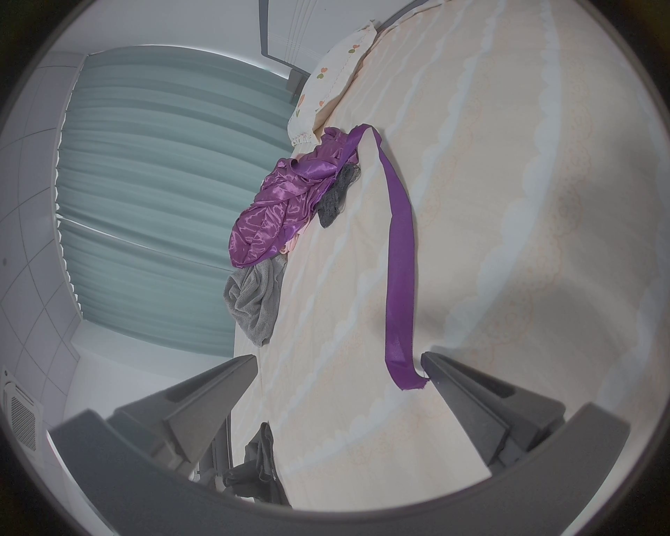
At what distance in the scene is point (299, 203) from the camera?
12.11 inches

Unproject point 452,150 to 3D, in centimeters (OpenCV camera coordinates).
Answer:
(8.1, -8.1, 9.7)

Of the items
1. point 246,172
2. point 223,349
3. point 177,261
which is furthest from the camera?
point 223,349

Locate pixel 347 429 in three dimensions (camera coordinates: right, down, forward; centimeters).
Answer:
(1.0, 13.4, 12.0)

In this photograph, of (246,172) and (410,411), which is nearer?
(410,411)

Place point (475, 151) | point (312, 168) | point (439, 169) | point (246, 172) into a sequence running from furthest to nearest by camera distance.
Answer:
point (246, 172)
point (312, 168)
point (439, 169)
point (475, 151)

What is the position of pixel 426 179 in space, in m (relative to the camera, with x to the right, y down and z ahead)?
(0.066, -0.064, 0.114)

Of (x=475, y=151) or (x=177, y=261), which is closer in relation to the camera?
(x=475, y=151)

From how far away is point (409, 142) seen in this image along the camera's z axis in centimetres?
13.5

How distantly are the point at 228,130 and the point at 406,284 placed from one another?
158.6cm

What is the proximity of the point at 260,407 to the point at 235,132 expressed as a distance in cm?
159.3

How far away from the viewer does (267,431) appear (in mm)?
259

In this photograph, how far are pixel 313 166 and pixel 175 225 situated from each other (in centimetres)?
167.2

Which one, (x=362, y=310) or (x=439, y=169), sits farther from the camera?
(x=362, y=310)

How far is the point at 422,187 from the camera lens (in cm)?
11.6

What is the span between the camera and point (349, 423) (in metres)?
0.121

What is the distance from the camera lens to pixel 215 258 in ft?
4.967

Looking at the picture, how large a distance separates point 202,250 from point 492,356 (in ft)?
6.192

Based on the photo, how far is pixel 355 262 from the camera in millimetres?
170

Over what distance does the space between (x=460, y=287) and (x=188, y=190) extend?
1729mm

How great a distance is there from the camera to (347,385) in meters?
0.137

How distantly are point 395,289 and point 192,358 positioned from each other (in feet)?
10.076

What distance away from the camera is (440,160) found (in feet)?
0.342
